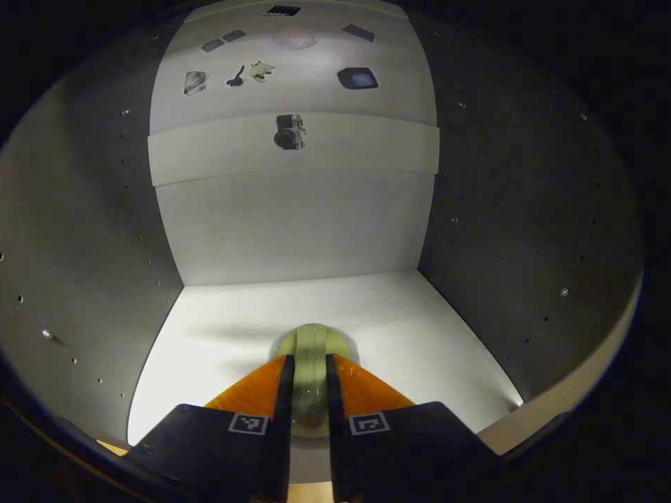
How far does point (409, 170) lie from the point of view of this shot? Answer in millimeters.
Close to 262 mm.

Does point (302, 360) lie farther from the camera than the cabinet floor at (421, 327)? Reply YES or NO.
NO

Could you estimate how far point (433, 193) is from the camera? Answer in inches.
Estimated at 11 in.

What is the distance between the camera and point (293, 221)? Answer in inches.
I'd say 10 in.

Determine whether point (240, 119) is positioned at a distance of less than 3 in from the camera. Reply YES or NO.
NO

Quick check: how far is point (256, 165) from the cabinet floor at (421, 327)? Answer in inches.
That's roughly 11 in.

